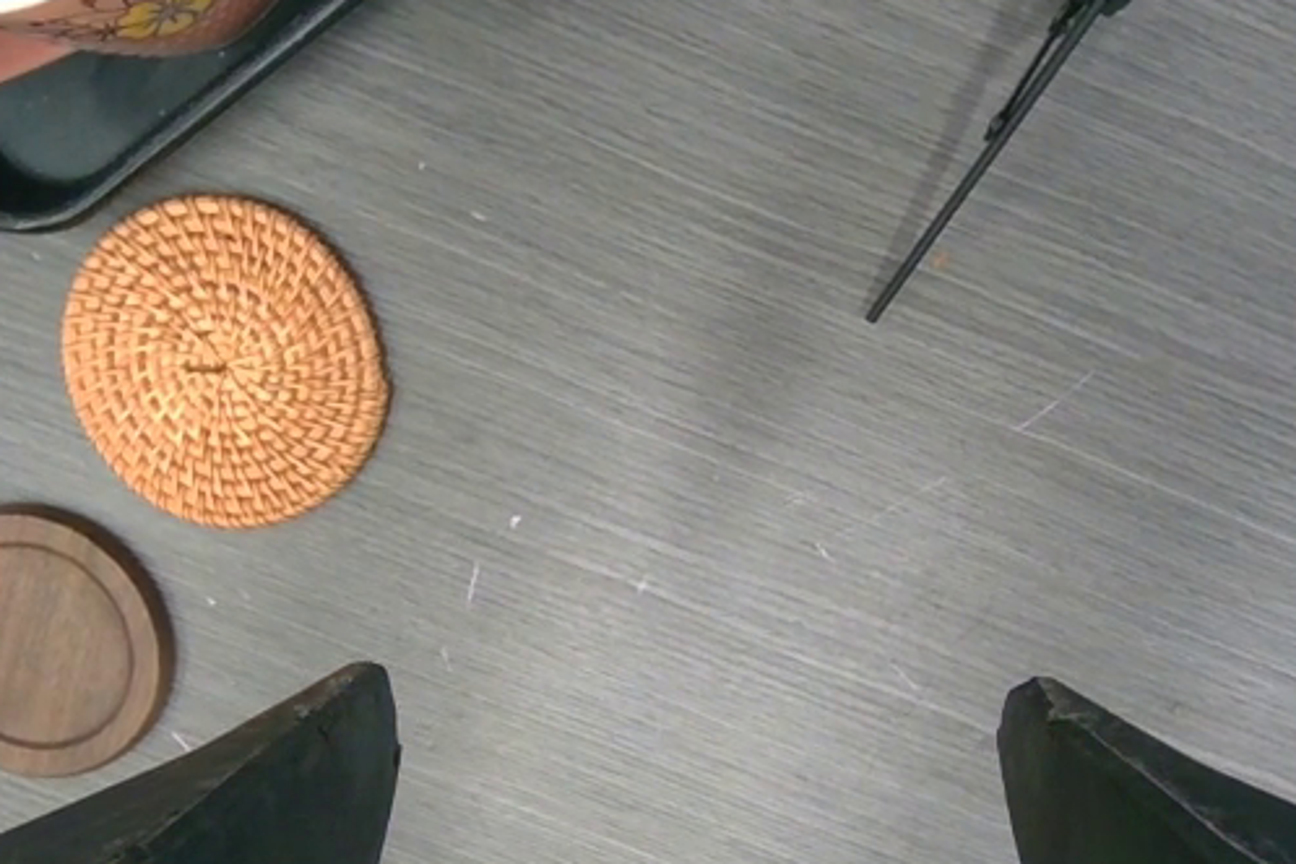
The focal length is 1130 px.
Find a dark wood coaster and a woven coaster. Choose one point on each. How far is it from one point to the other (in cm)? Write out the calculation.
Dark wood coaster: pixel (29, 615), depth ≈ 35.8 cm
Woven coaster: pixel (222, 337), depth ≈ 33.6 cm
Difference in the image plane ≈ 11.1 cm
Depth difference = 35.8 - 33.6 = 2.2 cm
Straight-line distance = sqrt(difference in the image plane^2 + depth difference^2) = sqrt(11.1^2 + 2.2^2) = 11.3 cm
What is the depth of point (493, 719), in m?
0.365
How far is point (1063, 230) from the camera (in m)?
0.325
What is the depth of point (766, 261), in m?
0.330
